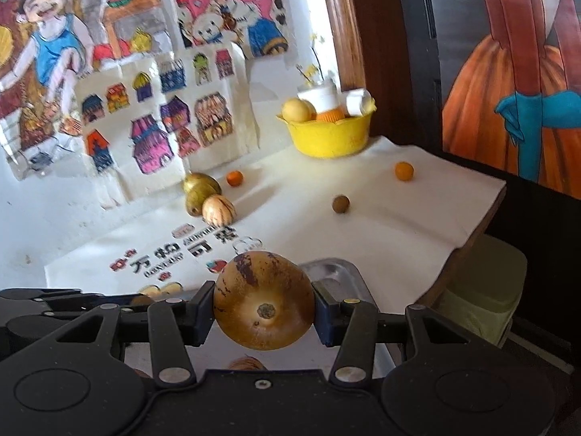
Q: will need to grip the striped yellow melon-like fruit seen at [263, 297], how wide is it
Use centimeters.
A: Maybe 4.1 cm.
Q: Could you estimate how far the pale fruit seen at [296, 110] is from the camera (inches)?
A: I'd say 21.6 in.
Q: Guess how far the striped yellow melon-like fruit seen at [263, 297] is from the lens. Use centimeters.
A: 11.5 cm.
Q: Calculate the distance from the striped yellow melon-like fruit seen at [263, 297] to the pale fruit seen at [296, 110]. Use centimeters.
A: Approximately 49.6 cm.
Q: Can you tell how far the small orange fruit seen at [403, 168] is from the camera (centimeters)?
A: The camera is 47.4 cm from the small orange fruit seen at [403, 168].
